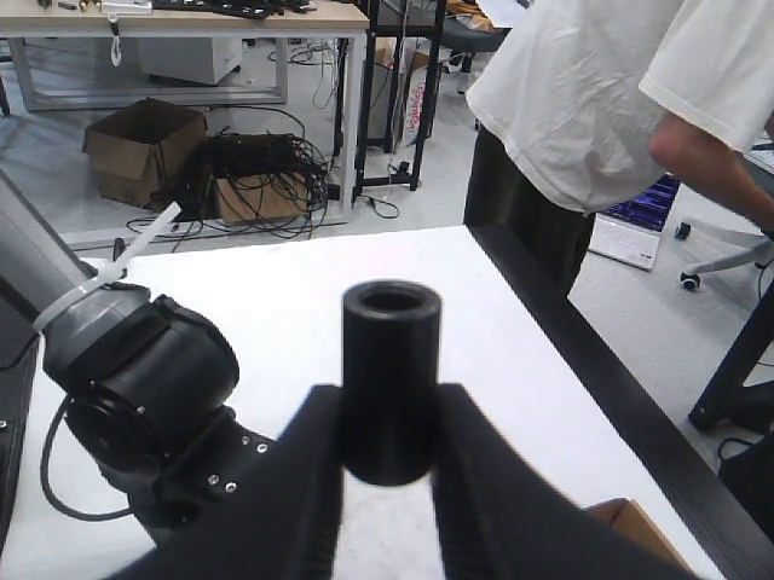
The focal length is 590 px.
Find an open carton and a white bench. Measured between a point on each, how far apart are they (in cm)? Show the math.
Open carton: pixel (139, 145), depth ≈ 198.2 cm
White bench: pixel (279, 278), depth ≈ 79.8 cm
Difference in the image plane ≈ 79.0 cm
Depth difference = 198.2 - 79.8 = 118.4 cm
Straight-line distance = sqrt(difference in the image plane^2 + depth difference^2) = sqrt(79.0^2 + 118.4^2) = 142.3 cm
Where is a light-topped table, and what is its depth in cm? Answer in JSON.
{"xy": [183, 18], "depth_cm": 160.6}
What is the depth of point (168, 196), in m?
2.109
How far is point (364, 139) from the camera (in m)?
2.326
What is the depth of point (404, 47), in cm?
248.1
